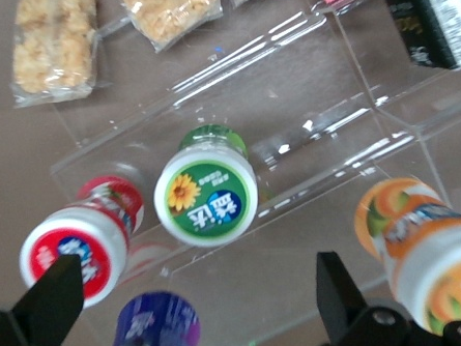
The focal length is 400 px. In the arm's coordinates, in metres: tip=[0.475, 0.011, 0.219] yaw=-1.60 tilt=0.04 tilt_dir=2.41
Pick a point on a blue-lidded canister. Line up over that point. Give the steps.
Blue-lidded canister: pixel (157, 336)
Spot straight below the gripper: (213, 201)
Gap right in the image: about -0.029 m
Gap up in the image: about -0.065 m
Image right, in the arm's axes = (cos(yaw), sin(yaw)) = (cos(-1.60), sin(-1.60)) = (-0.029, -1.000)
Image up, in the arm's axes = (-sin(yaw), cos(yaw)) = (1.000, -0.029)
Move = gap right * image right + gap up * image up = -0.029 * (-0.029, -1.000) + (-0.065) * (1.000, -0.029) = (-0.064, 0.031) m
Goal = tip + move = (0.475, 0.011) + (-0.064, 0.031) = (0.411, 0.042) m
Distance to move = sqrt((-0.064)^2 + 0.031^2) = 0.071 m
Lined up already (within 0.02 m)? 0.071 >= 0.02, so no
